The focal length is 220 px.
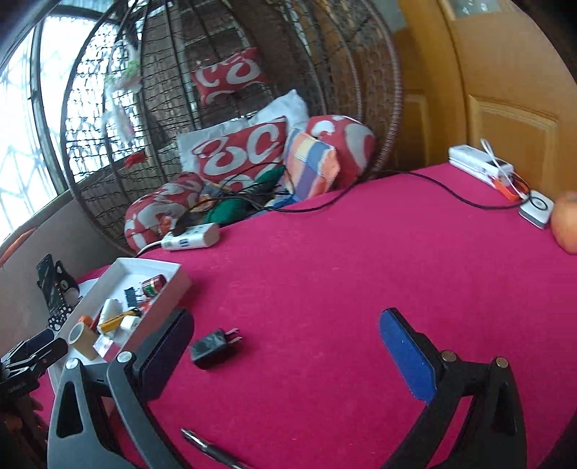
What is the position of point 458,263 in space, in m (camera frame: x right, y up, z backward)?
(0.199, -0.023, -0.200)

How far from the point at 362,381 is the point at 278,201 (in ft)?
1.451

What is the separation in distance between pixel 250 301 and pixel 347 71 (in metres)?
0.726

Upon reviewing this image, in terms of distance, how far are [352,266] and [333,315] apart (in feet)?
0.232

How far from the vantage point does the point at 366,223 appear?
315 mm

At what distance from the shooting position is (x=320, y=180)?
425 mm

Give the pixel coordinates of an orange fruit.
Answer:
[566,226]

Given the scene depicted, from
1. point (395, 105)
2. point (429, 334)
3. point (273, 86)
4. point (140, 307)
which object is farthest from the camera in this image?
point (273, 86)

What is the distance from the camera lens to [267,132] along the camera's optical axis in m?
0.765

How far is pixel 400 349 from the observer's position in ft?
0.267

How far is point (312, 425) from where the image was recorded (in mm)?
130

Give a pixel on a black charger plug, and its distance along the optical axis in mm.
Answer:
(213,348), 196 mm

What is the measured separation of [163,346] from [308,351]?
0.146 m

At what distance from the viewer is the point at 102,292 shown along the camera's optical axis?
351 mm

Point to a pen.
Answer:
(213, 449)

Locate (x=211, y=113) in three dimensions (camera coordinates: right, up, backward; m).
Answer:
(-0.351, 0.615, -0.880)

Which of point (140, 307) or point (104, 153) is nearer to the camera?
point (140, 307)

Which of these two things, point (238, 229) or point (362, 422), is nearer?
point (362, 422)

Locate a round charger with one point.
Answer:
[537,209]

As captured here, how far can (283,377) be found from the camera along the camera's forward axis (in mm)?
174

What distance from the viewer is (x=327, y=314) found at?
0.217 meters
